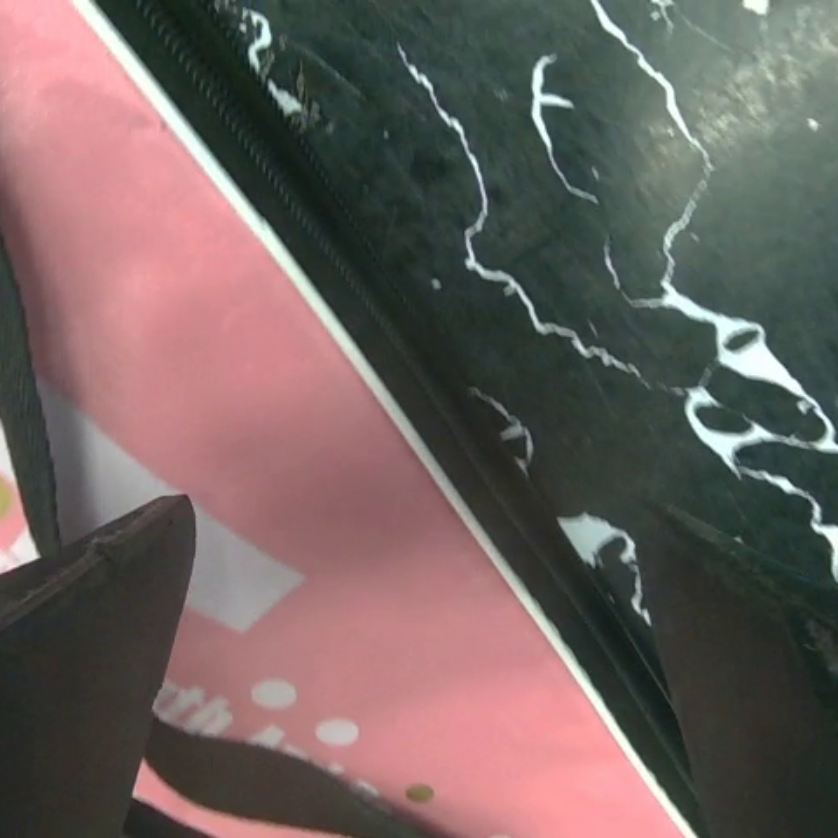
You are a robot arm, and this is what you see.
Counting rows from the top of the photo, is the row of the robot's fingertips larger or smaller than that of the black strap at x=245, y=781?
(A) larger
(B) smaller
B
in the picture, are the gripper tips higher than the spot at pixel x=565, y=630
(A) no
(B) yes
B
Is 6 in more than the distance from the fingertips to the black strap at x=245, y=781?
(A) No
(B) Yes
B
